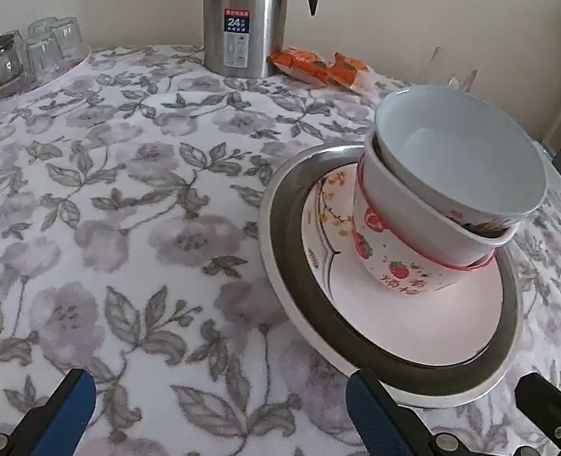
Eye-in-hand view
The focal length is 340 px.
Point to the table, then give the depth in cm. If something is missing from the image, reply "skip".
column 89, row 234, 27cm

Is the steel thermos jug more distant from the camera than 70cm? (yes/no)
If something is missing from the image, reply "skip".
No

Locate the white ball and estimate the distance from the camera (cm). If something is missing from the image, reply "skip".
skip

